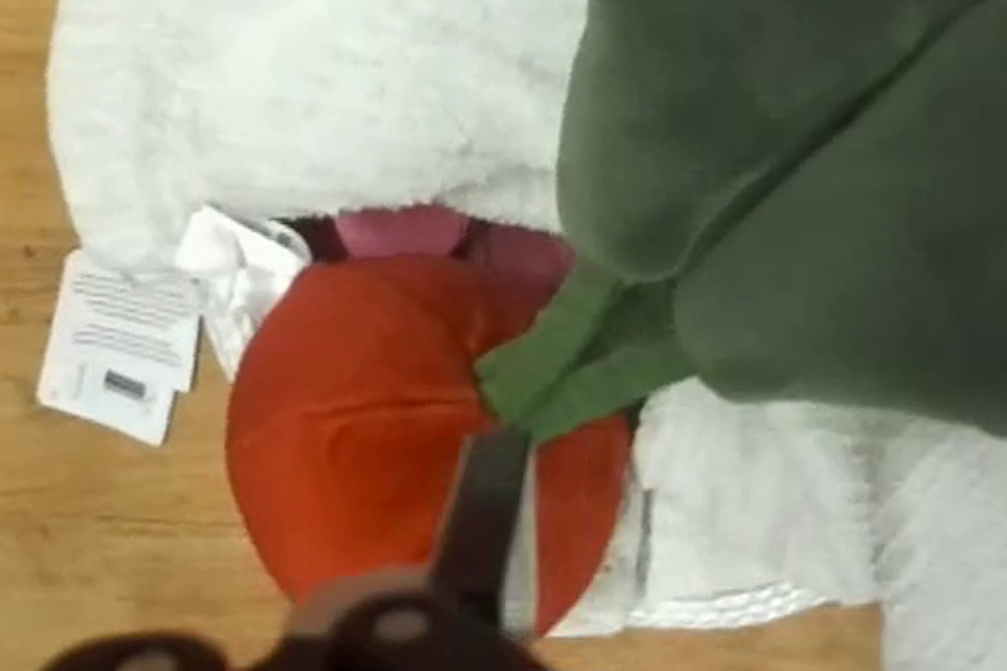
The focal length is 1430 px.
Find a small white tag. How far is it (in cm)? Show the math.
Location: (121, 334)
Opposite edges: (51, 331), (192, 368)
Apparent size = √((192 − 51)² + (368 − 331)²) = 146 px
Real size ≈ 3.6 cm
Depth = focal length × real size ÷ apparent size = 1430 × 3.6 ÷ 146 = 35.3 cm
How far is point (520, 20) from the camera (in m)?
0.258
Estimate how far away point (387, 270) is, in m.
0.275
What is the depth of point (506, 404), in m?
0.255
